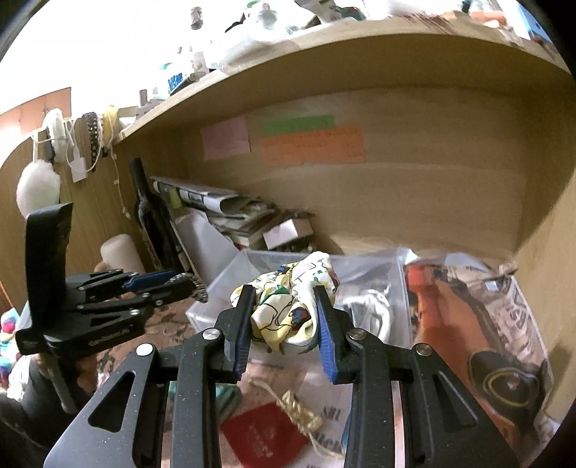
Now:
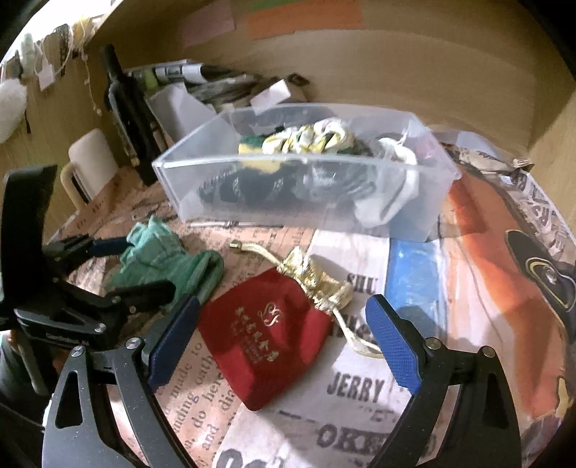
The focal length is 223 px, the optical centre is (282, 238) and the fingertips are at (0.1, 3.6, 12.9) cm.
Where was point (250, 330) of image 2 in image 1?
[257, 439]
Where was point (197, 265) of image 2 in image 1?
[224, 393]
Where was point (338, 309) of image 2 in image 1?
[312, 431]
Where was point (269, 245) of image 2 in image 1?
[272, 382]
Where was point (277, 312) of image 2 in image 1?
[273, 432]
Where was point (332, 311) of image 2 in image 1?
[307, 433]
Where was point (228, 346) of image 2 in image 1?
[243, 446]
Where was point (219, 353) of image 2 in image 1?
[237, 449]
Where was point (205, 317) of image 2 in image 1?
[228, 427]
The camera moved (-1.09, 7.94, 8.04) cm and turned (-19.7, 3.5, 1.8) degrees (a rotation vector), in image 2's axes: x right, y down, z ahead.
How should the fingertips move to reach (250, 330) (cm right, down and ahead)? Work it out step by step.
Match in image 1: (257, 439)
Lens distortion: too large to triangulate
Depth by eye ≈ 11.8 cm
Right of the camera ≈ -1.8 cm
Down from the camera ≈ 5.2 cm
From the fingertips = (right, down, depth) - fingertips = (-1.8, 5.2, 11.8) - (0.1, 3.6, 12.9) = (-1.9, 1.6, -1.1) cm
Between the fingers? maybe
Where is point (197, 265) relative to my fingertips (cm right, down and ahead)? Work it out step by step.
Match in image 1: (224, 393)
Lens distortion: too large to triangulate
Depth by eye ≈ 15.8 cm
Right of the camera ≈ -6.4 cm
Down from the camera ≈ 2.0 cm
From the fingertips = (right, down, depth) - fingertips = (-6.4, 2.0, 15.8) - (0.1, 3.6, 12.9) = (-6.5, -1.6, 2.9) cm
Between the fingers? no
